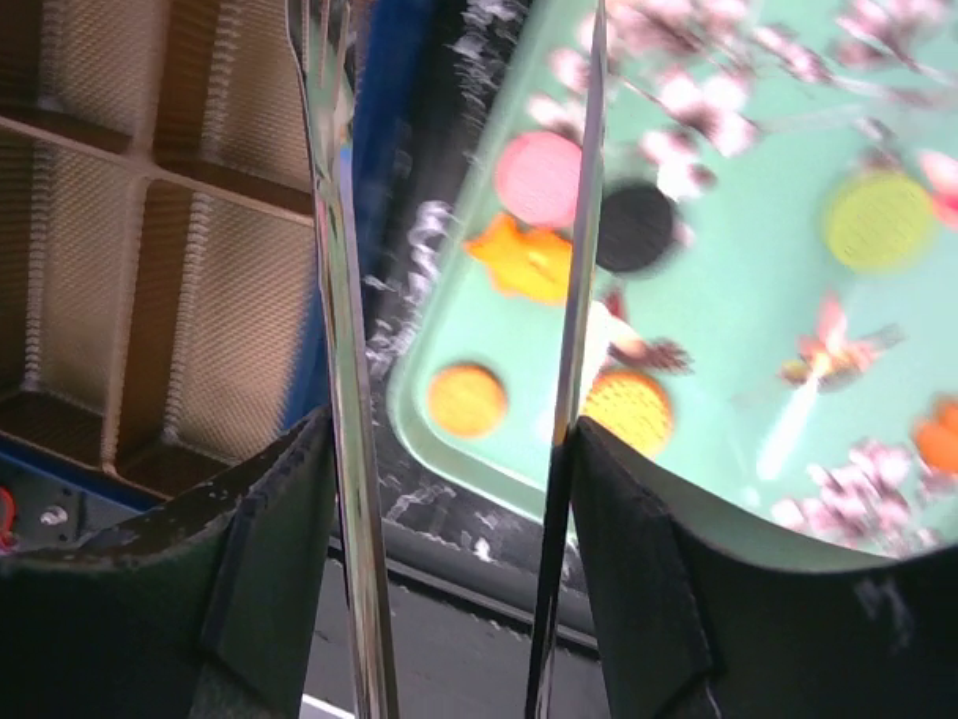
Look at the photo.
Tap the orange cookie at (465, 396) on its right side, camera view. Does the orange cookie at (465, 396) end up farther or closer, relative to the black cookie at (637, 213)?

Farther

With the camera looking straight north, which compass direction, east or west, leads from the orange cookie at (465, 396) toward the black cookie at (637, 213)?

East

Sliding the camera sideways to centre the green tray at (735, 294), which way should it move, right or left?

Right

